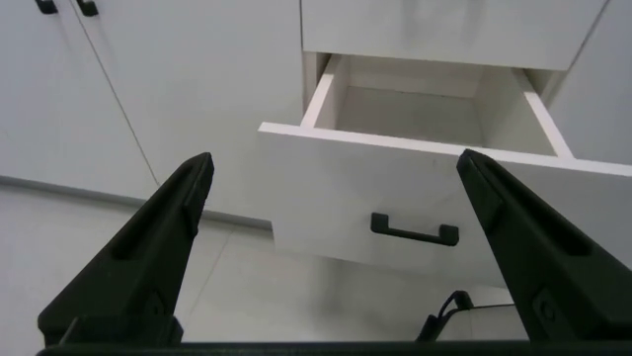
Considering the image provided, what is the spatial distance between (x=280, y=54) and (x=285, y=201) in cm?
24.5

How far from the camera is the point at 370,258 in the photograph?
1.478ft

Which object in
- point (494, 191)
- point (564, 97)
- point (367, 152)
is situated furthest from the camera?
point (564, 97)

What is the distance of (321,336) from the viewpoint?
692mm

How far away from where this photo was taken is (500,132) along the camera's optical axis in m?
0.550

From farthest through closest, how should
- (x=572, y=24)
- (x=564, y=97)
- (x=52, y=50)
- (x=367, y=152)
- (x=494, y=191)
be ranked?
1. (x=52, y=50)
2. (x=564, y=97)
3. (x=572, y=24)
4. (x=367, y=152)
5. (x=494, y=191)

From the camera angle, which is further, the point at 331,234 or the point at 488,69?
the point at 488,69

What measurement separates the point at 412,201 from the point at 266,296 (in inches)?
19.44

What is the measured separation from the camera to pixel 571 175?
0.301 meters

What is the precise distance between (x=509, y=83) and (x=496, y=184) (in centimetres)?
52.7

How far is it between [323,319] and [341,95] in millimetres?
472

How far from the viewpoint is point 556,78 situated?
45.8 cm

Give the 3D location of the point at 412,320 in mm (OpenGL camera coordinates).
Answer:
(216, -292, -703)

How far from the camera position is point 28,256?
0.844m

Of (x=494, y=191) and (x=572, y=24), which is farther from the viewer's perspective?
(x=572, y=24)

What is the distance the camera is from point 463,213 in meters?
0.364

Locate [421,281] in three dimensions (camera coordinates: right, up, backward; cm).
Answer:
(25.4, -22.5, -76.2)

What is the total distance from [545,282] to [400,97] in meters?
0.673

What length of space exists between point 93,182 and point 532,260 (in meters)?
0.966

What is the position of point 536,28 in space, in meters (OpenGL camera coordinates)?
(0.290, 0.203, -0.417)

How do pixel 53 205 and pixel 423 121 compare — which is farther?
pixel 53 205

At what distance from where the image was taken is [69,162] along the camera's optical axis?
31.48 inches

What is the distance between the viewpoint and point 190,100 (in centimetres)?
60.2
